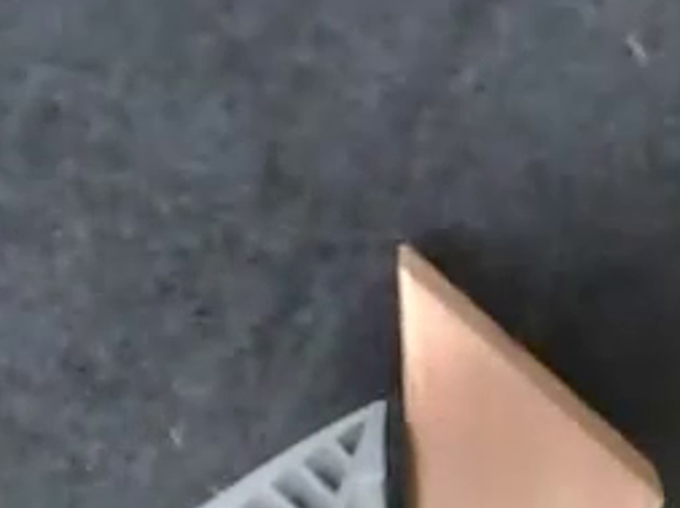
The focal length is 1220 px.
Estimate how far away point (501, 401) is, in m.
0.110
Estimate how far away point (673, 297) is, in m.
0.117
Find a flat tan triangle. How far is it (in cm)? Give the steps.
Location: (493, 474)
Opposite edges: (408, 477), (653, 468)
Size in the image = sqrt((653 - 408)^2 + (477 - 468)^2) = 245 px
Physical size: about 2.3 cm
Depth = focal length * physical size / size in the image = 1220 * 2.3 / 245 = 11.5 cm
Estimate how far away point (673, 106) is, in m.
0.109
